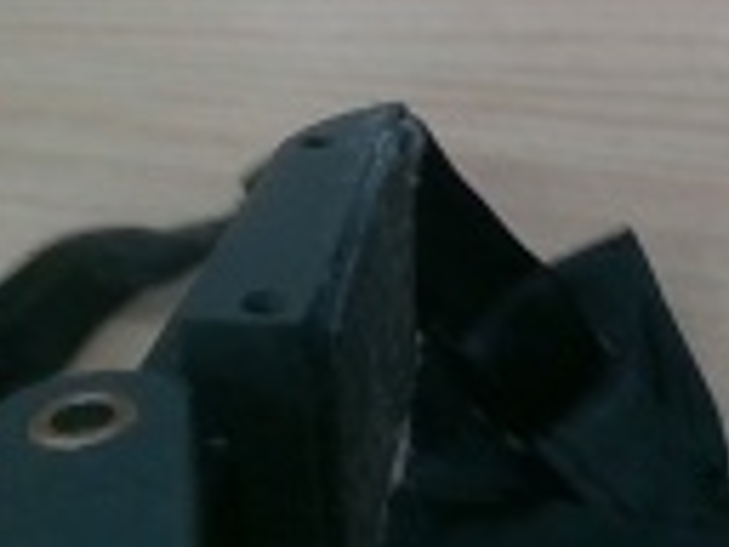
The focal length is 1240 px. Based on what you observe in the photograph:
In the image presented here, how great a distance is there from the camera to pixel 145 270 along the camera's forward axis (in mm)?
179

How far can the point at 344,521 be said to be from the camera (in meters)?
0.079

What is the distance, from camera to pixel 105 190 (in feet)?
0.655

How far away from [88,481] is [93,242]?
0.110m

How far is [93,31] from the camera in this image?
0.726 feet

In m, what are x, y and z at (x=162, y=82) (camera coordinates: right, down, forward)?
(-0.032, -0.032, 0.210)

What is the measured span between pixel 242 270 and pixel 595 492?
0.207ft

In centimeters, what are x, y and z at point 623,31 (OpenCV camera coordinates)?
(4.1, -3.8, 18.9)

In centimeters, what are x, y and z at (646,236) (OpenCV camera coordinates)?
(3.9, -0.5, 16.8)

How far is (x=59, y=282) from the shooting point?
17.4 centimetres

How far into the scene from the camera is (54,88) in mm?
216

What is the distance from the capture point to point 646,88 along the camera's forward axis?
0.181m

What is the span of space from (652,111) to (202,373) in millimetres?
118

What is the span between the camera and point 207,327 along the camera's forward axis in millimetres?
76

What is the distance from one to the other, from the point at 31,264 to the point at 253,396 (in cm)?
10.6

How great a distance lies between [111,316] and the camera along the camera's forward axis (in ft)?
0.597

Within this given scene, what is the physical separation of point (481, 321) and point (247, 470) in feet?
0.216
